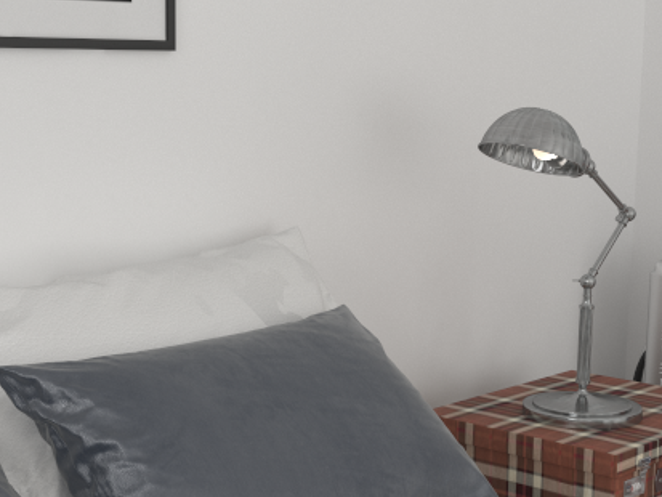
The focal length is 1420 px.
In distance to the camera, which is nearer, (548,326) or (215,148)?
(215,148)

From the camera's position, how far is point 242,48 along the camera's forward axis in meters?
2.99

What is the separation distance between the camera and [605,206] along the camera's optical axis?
13.7 ft

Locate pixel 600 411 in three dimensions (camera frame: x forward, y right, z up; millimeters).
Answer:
(3153, 596, -361)

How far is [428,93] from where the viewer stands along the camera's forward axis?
348 cm

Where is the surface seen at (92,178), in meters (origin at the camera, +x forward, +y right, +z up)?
(2.72, -0.46, 0.13)

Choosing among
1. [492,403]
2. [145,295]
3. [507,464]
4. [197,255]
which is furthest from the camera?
[492,403]

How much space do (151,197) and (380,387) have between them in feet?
2.15

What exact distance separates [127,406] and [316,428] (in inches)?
13.1

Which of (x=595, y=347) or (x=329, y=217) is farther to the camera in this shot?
(x=595, y=347)

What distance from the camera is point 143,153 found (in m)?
2.81

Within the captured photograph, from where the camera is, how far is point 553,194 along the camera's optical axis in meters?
3.95

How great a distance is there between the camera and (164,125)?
2845mm

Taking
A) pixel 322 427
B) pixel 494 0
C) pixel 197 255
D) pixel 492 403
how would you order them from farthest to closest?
pixel 494 0
pixel 492 403
pixel 197 255
pixel 322 427

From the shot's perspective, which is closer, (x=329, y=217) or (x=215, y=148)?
(x=215, y=148)

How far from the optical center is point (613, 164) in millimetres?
4179

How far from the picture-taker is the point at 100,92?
2.71 meters

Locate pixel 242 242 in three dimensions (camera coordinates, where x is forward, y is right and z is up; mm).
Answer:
(3047, -189, 11)

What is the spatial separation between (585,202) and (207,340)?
6.34 feet

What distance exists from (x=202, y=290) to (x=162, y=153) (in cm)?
39

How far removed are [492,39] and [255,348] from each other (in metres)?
1.53

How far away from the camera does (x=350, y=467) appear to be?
2.31 meters

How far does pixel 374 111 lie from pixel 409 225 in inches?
12.3
